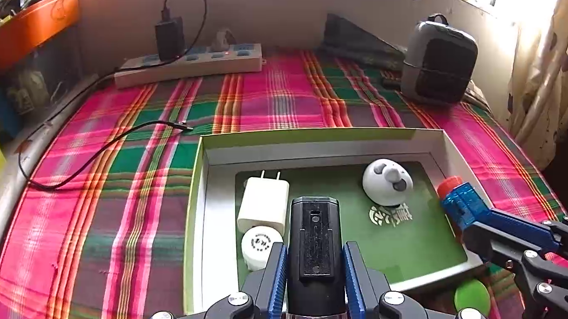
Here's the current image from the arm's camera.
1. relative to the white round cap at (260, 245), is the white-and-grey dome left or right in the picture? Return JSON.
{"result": "right"}
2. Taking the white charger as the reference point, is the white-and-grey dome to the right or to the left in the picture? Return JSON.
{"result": "right"}
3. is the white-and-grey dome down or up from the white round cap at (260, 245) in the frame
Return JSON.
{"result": "up"}
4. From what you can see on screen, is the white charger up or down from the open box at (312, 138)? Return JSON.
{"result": "down"}
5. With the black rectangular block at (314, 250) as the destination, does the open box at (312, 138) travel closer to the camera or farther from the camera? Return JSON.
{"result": "closer"}
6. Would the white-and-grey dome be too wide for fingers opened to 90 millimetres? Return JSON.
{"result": false}
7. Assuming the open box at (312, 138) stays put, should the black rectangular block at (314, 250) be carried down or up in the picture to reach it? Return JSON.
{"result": "up"}
